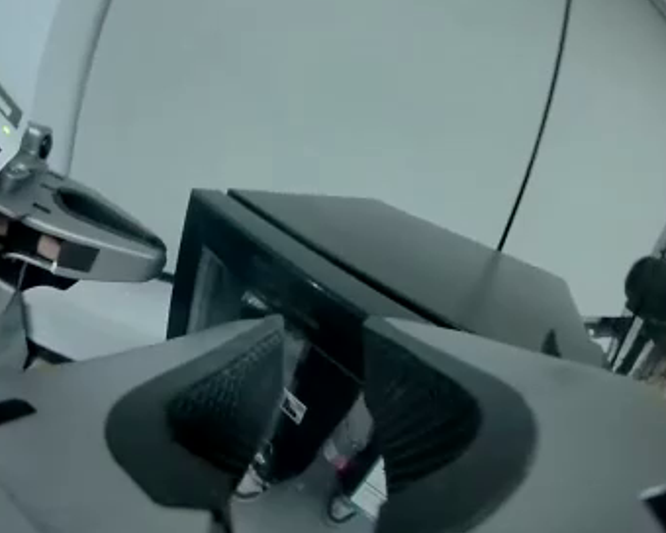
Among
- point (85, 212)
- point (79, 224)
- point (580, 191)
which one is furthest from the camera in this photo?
point (580, 191)

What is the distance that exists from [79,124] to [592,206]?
2.286 meters

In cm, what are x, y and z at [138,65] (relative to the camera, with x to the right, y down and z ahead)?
(-67.2, -63.2, 72.7)

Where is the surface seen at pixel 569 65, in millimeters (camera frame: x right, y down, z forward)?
(1049, -779, 883)

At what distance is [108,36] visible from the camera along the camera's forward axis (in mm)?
659

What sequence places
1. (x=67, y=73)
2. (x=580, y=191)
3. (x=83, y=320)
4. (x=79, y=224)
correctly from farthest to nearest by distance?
1. (x=580, y=191)
2. (x=83, y=320)
3. (x=67, y=73)
4. (x=79, y=224)

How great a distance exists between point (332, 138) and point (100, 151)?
846mm

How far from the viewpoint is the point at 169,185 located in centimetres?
93.1

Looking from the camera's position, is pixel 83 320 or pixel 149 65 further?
pixel 83 320

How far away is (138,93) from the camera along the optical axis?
0.771 metres

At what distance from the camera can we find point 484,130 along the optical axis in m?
0.973

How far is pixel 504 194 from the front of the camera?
43.59 inches

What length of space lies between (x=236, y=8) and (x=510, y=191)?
49.41 inches

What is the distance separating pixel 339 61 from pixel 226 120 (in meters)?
0.432

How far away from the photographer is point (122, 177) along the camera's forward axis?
896mm

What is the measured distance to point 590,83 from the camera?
36.57 inches

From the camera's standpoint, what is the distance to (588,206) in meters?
1.205

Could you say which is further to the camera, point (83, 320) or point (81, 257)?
point (83, 320)

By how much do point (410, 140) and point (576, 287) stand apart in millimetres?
1296

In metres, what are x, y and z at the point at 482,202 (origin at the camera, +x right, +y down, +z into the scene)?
(0.604, -0.229, 1.108)

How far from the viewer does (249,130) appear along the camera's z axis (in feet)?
2.889

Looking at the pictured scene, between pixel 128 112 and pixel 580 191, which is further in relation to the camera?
pixel 580 191

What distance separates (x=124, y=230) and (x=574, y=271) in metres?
1.843
